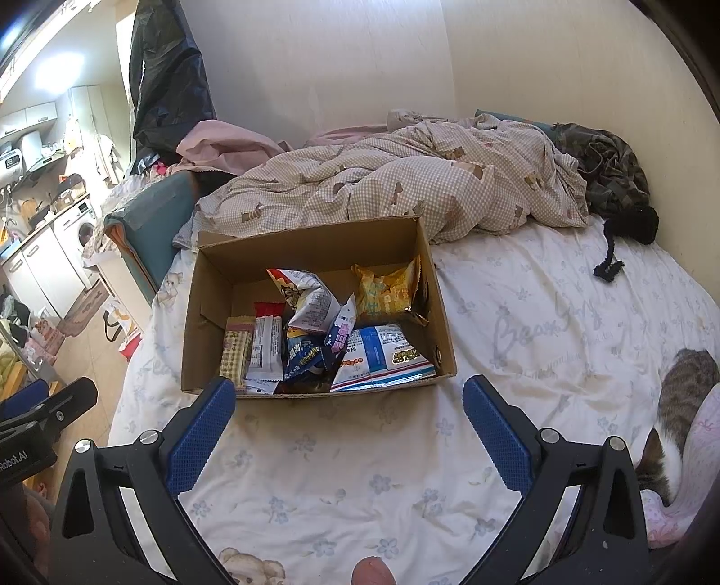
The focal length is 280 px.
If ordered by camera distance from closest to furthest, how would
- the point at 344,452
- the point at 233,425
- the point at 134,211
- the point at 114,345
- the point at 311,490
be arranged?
1. the point at 311,490
2. the point at 344,452
3. the point at 233,425
4. the point at 134,211
5. the point at 114,345

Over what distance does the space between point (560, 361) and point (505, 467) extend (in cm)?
29.8

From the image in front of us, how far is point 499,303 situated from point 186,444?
1.352 feet

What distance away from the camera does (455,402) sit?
28.3 centimetres

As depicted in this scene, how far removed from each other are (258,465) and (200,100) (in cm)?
124.7

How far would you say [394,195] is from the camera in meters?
0.512

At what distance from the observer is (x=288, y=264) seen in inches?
14.60

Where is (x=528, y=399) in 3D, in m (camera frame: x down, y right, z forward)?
(0.113, 0.204, 0.252)

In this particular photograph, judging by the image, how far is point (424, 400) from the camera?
296 mm

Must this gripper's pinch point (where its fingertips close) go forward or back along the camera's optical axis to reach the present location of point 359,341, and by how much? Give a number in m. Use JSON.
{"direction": "forward", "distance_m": 0.155}

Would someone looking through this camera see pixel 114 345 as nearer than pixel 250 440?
No

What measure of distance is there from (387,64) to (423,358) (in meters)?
1.761

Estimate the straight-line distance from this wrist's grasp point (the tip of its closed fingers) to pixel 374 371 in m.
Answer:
0.148

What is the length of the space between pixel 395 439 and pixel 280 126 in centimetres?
171.4

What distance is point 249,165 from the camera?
1001mm

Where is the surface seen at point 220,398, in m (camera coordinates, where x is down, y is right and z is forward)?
(0.039, -0.051, 0.096)

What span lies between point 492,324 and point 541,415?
0.149 metres

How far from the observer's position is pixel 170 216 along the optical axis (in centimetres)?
65.6

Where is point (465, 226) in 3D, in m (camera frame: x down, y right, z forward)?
(-0.139, 0.221, 0.482)

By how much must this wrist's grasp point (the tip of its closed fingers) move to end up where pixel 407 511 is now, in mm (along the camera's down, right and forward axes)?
(158, 53, 66)

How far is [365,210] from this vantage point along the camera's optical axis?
53.7 centimetres

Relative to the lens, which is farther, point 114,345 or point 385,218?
point 114,345

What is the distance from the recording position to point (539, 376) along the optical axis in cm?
26.6

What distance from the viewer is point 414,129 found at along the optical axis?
2.202ft

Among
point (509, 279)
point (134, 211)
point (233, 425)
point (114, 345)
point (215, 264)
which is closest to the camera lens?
point (233, 425)

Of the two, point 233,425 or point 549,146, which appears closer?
point 233,425

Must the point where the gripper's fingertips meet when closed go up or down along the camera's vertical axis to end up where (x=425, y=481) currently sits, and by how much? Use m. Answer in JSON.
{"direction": "down", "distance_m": 0.142}
